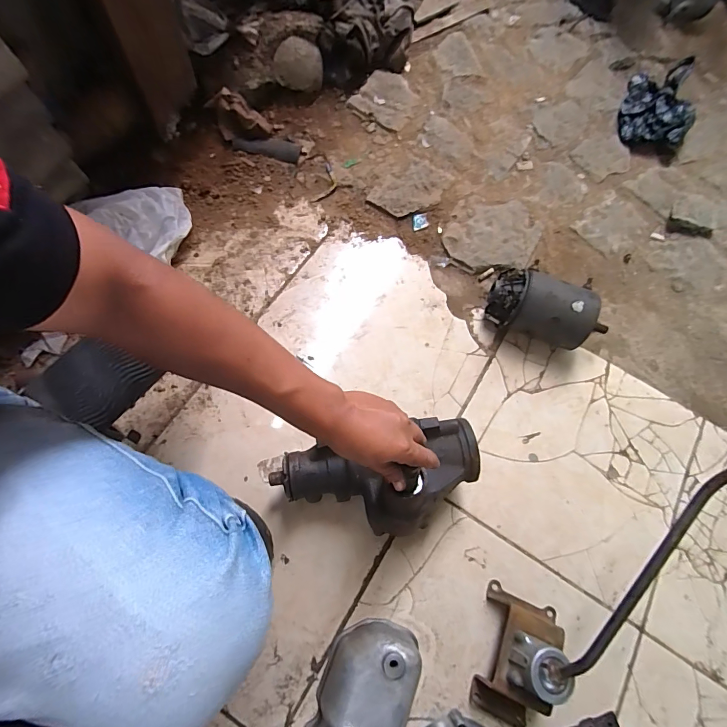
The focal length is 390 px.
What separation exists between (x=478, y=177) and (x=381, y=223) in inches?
9.33

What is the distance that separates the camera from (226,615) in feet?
0.715

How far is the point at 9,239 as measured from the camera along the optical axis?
190 mm

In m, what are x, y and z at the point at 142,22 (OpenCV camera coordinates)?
(-0.347, -0.535, 0.614)

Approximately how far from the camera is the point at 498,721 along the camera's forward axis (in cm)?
54.0

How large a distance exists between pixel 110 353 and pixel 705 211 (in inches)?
42.68

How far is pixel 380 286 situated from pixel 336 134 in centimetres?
34.9

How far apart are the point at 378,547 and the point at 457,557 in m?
0.124

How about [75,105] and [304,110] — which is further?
[304,110]

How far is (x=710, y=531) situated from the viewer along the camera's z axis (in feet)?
2.130

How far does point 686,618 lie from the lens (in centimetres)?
60.5

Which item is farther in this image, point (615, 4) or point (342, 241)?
point (615, 4)

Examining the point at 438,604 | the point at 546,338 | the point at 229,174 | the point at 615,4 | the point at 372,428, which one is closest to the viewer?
the point at 372,428

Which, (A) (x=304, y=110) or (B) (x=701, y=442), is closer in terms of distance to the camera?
(B) (x=701, y=442)

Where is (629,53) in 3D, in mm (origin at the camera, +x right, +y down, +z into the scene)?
(645, -753, 949)

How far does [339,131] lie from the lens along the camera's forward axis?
2.695ft

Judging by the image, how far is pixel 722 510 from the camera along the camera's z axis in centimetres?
66.1

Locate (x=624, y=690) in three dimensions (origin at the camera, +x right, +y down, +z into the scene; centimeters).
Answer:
(37.2, 46.7, 55.9)

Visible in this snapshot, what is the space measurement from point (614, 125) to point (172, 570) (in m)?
1.152

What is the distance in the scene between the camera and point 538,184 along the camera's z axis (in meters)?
0.831

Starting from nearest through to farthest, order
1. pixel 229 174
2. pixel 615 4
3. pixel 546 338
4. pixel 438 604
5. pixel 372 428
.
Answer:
pixel 372 428 < pixel 438 604 < pixel 546 338 < pixel 229 174 < pixel 615 4

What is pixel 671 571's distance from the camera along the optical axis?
62.5 cm

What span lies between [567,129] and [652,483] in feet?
2.479
